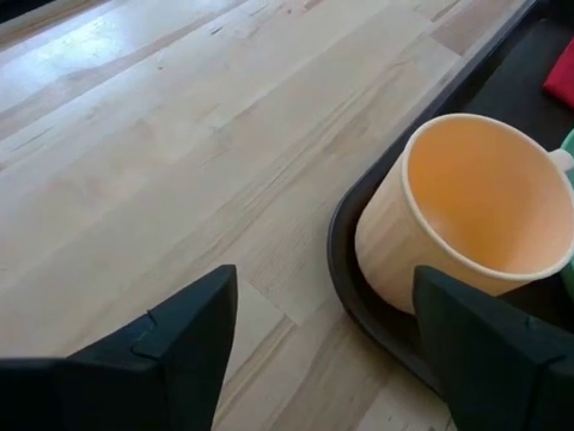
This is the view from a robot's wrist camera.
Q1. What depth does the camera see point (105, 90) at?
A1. approx. 283 mm

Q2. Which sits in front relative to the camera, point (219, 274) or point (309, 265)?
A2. point (219, 274)

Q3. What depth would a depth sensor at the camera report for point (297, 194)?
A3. approx. 265 mm

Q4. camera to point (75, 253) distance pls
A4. approx. 226 mm

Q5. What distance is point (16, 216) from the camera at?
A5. approx. 231 mm

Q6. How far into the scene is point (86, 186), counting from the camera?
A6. approx. 246 mm

